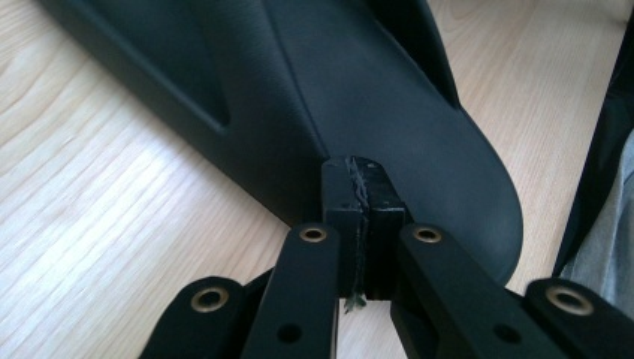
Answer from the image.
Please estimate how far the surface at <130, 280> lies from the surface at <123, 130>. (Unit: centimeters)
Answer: 5.6 centimeters.
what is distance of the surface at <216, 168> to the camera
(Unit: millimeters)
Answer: 133 millimeters.
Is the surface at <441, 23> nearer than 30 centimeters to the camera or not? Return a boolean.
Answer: True
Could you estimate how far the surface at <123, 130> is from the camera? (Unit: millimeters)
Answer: 125 millimeters.
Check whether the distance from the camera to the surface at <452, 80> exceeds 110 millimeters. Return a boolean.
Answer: True
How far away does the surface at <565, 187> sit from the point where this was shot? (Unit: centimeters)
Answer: 19.8 centimeters.
